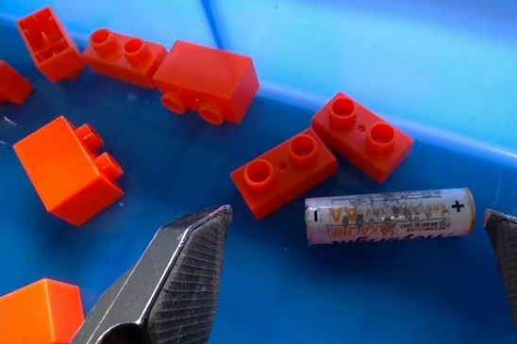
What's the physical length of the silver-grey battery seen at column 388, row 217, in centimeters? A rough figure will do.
5 cm
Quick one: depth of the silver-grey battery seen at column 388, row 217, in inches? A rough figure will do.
4 in
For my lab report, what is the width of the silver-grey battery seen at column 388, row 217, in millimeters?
14 mm
